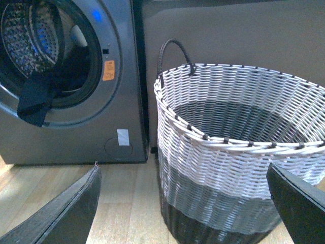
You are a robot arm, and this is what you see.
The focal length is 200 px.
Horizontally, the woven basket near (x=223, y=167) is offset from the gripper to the right.
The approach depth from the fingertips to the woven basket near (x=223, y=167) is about 16.8 centimeters.
